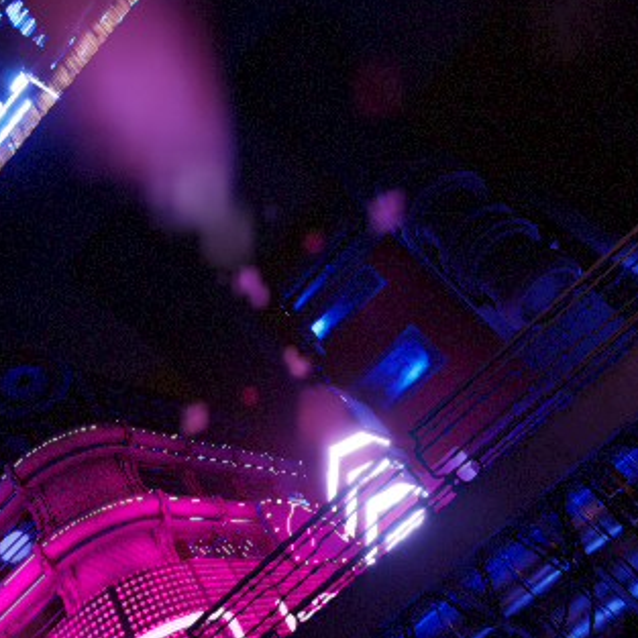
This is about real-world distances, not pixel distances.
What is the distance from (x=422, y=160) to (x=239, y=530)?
3222 cm

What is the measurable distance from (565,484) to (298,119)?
56.2 meters

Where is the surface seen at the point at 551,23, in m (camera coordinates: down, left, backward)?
(-28.78, -22.38, -65.76)

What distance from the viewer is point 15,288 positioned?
63.3m

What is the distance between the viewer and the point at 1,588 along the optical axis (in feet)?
97.2

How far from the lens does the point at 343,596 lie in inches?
390

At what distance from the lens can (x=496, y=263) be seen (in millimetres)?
45284

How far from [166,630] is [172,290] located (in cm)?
4326

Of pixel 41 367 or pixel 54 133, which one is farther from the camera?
pixel 54 133

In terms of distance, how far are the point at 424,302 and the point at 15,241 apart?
40.1m

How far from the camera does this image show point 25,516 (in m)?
31.9

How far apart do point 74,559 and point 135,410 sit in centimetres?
2244

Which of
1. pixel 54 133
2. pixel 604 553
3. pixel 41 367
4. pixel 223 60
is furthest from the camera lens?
pixel 54 133

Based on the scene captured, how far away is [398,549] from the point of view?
9.71 m

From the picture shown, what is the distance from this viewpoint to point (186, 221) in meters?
69.4

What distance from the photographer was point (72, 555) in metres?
28.8

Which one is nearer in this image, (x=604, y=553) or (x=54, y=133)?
(x=604, y=553)

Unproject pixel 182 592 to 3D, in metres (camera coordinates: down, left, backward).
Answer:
(11.48, 5.81, -26.88)

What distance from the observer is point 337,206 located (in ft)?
225

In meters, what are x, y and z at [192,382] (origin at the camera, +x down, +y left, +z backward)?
(6.45, 13.07, -65.67)

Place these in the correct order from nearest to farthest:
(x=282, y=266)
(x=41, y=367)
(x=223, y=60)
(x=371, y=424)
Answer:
(x=41, y=367), (x=371, y=424), (x=223, y=60), (x=282, y=266)

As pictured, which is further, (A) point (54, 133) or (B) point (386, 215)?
(A) point (54, 133)

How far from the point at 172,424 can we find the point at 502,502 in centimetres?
4606
